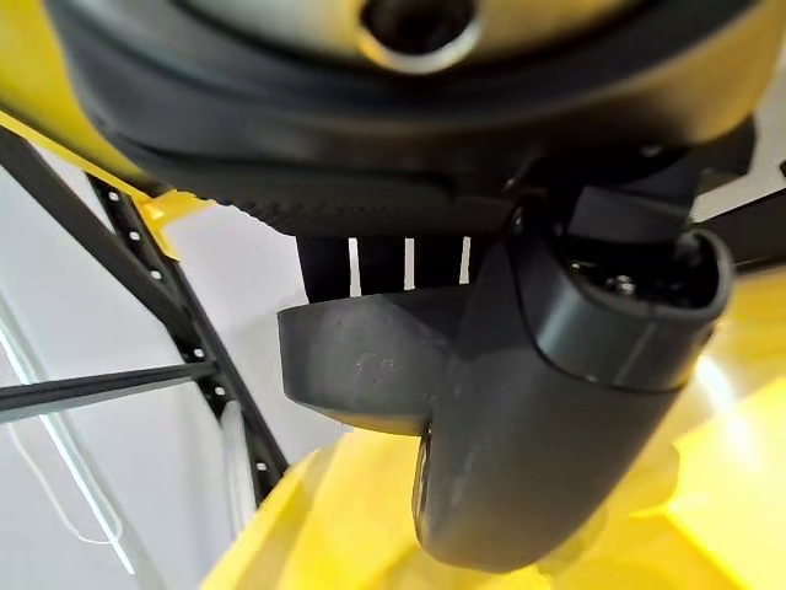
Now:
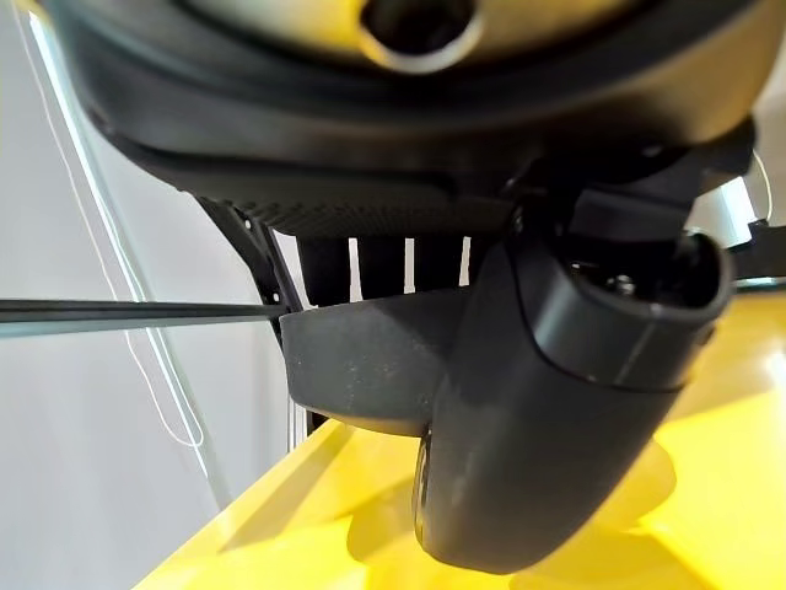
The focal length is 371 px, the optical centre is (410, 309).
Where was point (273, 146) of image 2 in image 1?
on the gripper
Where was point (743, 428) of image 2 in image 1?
[743, 544]
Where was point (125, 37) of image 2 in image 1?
on the gripper
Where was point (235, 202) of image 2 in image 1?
on the gripper
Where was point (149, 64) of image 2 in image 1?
on the gripper
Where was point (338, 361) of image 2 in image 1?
moved
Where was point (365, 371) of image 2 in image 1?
moved
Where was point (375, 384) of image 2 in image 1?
moved
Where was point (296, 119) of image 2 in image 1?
on the gripper
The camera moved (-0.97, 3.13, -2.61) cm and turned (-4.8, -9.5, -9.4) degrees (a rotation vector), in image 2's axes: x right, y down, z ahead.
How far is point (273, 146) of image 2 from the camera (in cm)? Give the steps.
Match in image 1: it moves with the camera, so can't triangulate
Estimated depth ≈ 5.3 cm
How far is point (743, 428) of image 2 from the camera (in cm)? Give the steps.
Match in image 1: (743, 544)
Lens distortion: small
With the camera's turn undone = (743, 544) rotated by (4.8, 9.5, 9.4) degrees = (799, 599)
Disparity in y = 599 - 428 = 171 px
Pixels from centre = 599 - 309 = 290 px
Depth = (focal length · move down - pixels from centre · move ahead) / disparity = (371 · 3.13 - 290 · (-2.61)) / 171 = (1161.23 - (-756.9)) / 171 = 1918.13 / 171 = 11.2 cm
